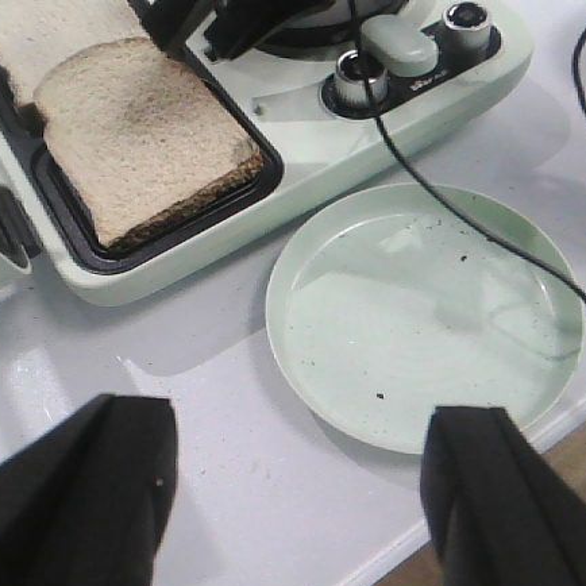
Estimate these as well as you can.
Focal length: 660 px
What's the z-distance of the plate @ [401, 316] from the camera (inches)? 16.2 inches
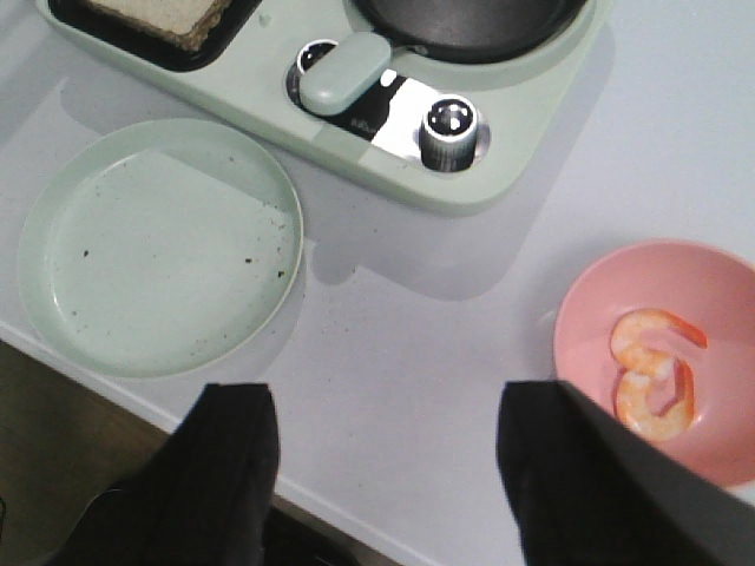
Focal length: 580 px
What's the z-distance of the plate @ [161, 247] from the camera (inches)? 15.5 inches
